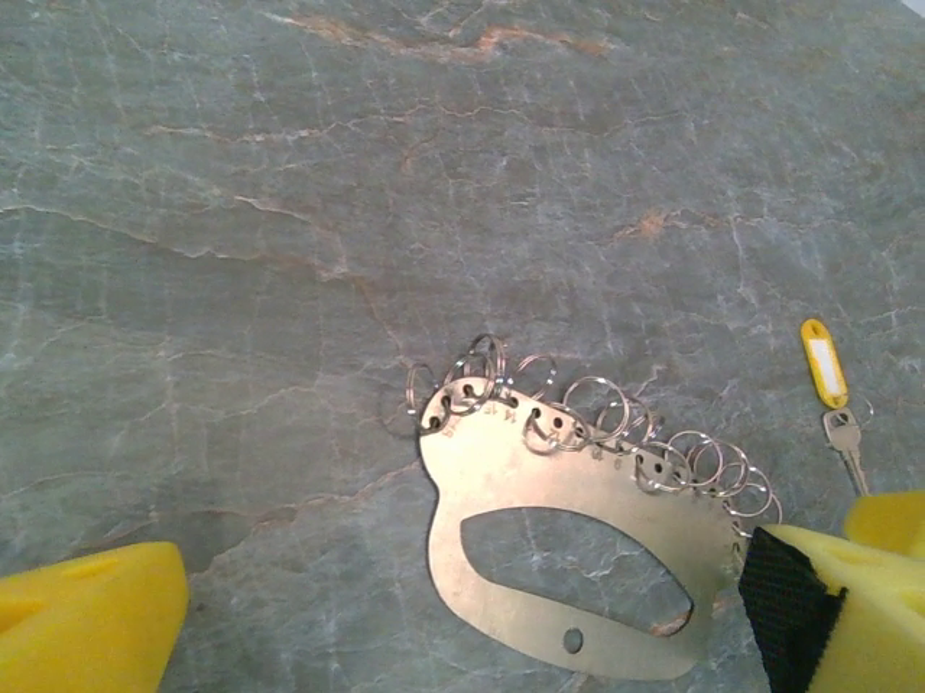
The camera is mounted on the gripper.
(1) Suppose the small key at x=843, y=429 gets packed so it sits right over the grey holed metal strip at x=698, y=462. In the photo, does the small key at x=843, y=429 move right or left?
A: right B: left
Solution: B
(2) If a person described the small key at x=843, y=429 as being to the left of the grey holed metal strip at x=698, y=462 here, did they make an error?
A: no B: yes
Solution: B
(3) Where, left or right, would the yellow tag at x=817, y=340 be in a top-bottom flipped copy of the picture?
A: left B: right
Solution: B
